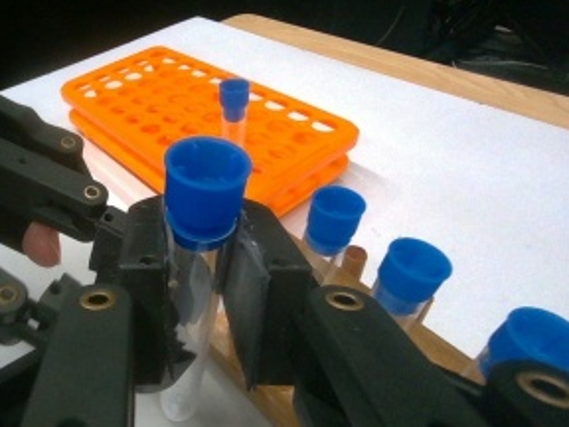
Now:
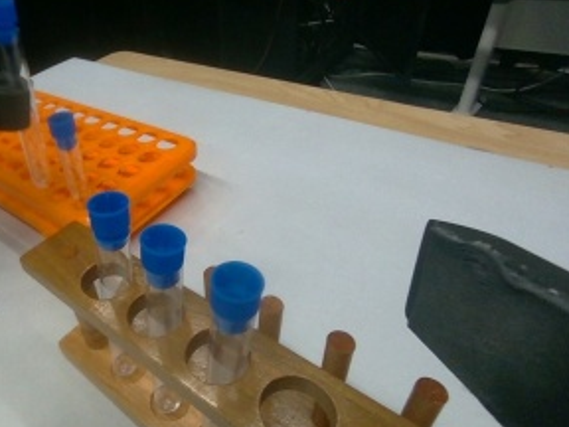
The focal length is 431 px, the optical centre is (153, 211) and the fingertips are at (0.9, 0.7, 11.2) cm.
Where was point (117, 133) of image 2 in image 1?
[264, 106]
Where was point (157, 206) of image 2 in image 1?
[303, 194]
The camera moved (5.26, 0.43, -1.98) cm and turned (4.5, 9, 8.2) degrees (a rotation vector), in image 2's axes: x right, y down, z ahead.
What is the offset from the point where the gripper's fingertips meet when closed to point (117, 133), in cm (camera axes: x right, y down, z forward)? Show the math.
In image 1: (264, 106)
Lens distortion: small
Corrected for the turn = (264, 106) rotated by (-4.5, -9, -8.2) degrees = (180, 134)
Shift in x = 180 − 117 = 63 px
Pixels from centre = 180 − 153 = 27 px
Depth = (focal length × move right − pixels from centre × move ahead) / shift = (431 × 5.26 − 27 × (-1.98)) / 63 = (2267.06 − (-53.46)) / 63 = 2320.52 / 63 = 36.8 cm
Right of the camera = (x − centre x) × depth / focal length = (117 − 153) × 36.8 / 431 = -3.1 cm
Down from the camera = (y − centre y) × depth / focal length = (133 − 211) × 36.8 / 431 = -6.7 cm
Offset = (right, down, depth) − fingertips = (-3.1, -6.7, 36.8) − (0.9, 0.7, 11.2) = (-4.0, -7.4, 25.6) cm
Is that point where the fingertips would close? no
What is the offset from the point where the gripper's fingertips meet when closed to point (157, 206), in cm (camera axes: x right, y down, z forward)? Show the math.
In image 1: (303, 194)
Lens distortion: small
Corrected for the turn = (303, 194) rotated by (-4.5, -9, -8.2) degrees = (229, 212)
Shift in x = 229 − 157 = 72 px
Pixels from centre = 229 − 153 = 76 px
Depth = (focal length × move right − pixels from centre × move ahead) / shift = (431 × 5.26 − 76 × (-1.98)) / 72 = (2267.06 − (-150.48)) / 72 = 2417.54 / 72 = 33.6 cm
Right of the camera = (x − centre x) × depth / focal length = (157 − 153) × 33.6 / 431 = 0.3 cm
Down from the camera = (y − centre y) × depth / focal length = (206 − 211) × 33.6 / 431 = -0.4 cm
Offset = (right, down, depth) − fingertips = (0.3, -0.4, 33.6) − (0.9, 0.7, 11.2) = (-0.6, -1.1, 22.4) cm
Is that point where the fingertips would close? no
